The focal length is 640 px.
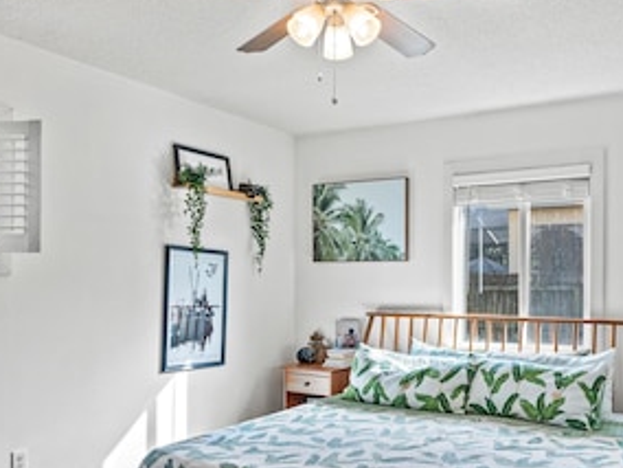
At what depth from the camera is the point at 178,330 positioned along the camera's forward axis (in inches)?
169

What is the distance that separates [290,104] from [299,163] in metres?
0.96

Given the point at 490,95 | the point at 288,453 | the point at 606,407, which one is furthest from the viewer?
the point at 490,95

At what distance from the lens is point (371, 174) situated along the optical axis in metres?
5.01

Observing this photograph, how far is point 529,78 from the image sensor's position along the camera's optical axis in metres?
3.73

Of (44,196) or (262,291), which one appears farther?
(262,291)

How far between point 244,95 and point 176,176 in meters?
0.69

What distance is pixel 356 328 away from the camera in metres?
4.93

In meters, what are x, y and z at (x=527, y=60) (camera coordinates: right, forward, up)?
(1.17, 3.45, 0.93)

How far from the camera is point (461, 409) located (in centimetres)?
350

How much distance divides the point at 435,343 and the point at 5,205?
113 inches

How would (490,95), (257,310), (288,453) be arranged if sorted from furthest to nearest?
(257,310), (490,95), (288,453)

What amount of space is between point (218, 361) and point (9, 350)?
5.03ft

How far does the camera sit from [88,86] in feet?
12.5

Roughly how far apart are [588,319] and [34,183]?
3.34 meters

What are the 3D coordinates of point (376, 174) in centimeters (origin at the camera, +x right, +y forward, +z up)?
(52, 500, 45)

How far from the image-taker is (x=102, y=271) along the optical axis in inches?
151

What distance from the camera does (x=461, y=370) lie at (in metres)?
3.62

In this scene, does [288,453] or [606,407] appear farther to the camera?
[606,407]

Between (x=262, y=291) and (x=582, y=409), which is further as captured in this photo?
(x=262, y=291)

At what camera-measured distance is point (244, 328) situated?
4.83 m

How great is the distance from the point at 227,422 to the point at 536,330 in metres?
2.30

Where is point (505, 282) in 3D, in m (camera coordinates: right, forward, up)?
(1.38, 4.41, -0.35)
